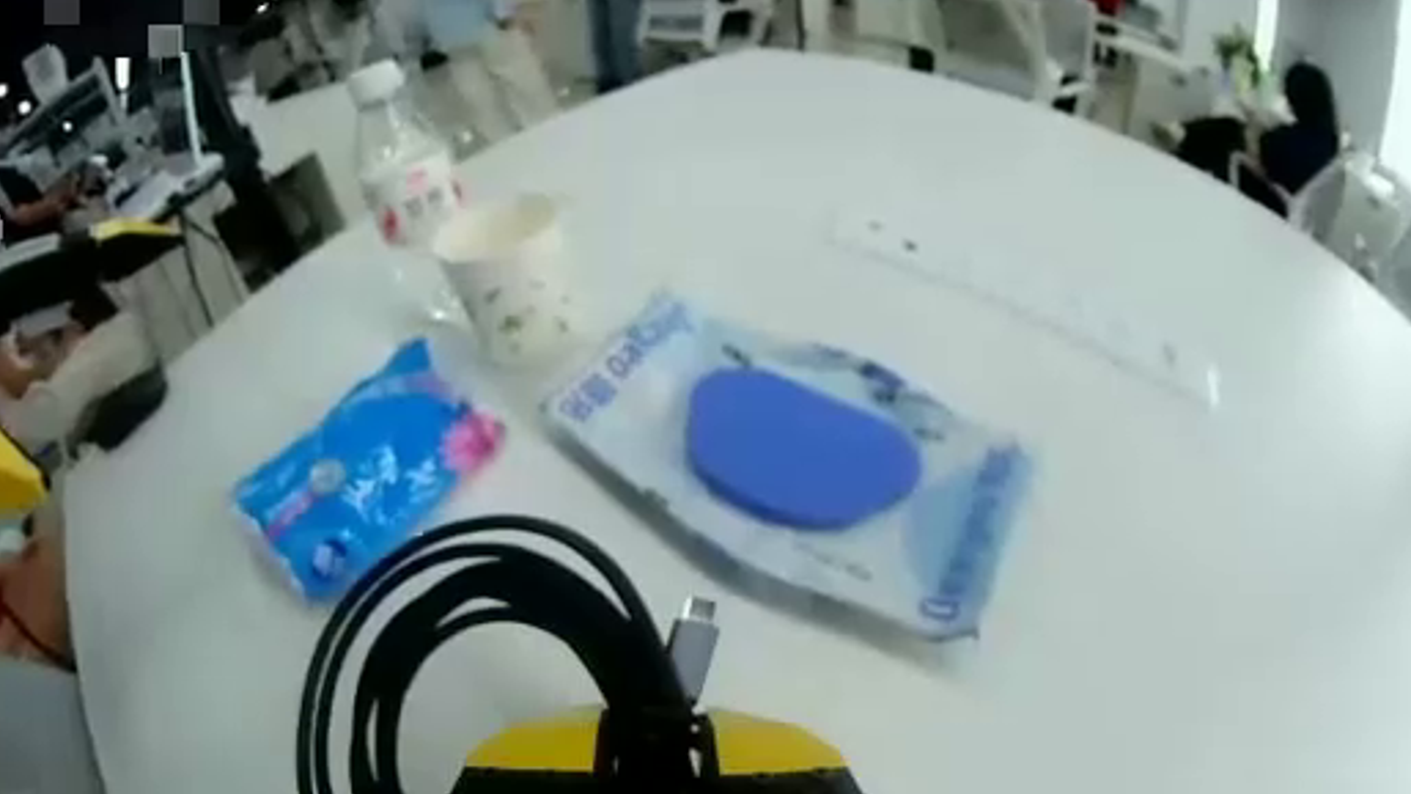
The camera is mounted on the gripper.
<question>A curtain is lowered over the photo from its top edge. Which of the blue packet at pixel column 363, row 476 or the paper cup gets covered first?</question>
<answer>The paper cup</answer>
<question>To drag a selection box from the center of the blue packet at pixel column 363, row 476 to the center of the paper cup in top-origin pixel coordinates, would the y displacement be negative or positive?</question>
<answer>Negative</answer>
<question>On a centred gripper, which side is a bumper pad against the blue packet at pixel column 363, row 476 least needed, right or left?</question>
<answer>Right</answer>
